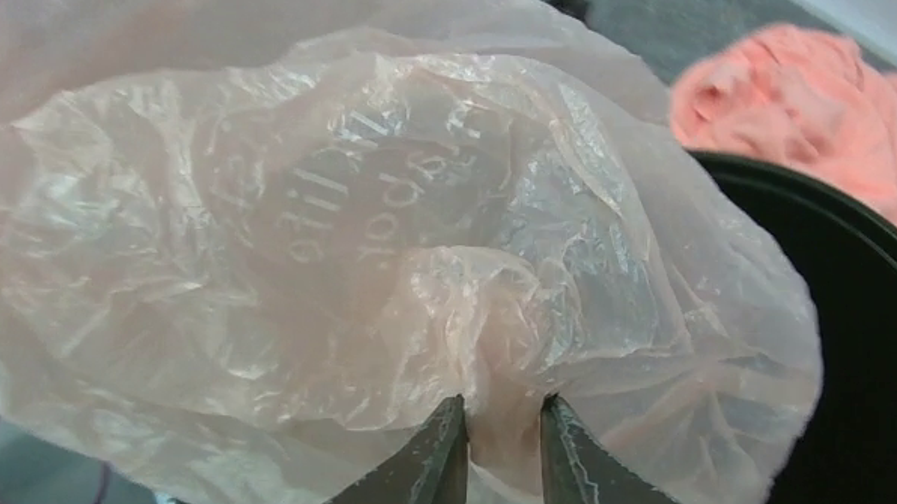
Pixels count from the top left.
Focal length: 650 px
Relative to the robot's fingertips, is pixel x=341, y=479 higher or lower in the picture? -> lower
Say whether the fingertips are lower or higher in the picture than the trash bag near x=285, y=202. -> lower
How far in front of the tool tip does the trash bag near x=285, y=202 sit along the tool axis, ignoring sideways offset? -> roughly 36 mm
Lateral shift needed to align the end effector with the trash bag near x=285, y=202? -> left: 50 mm
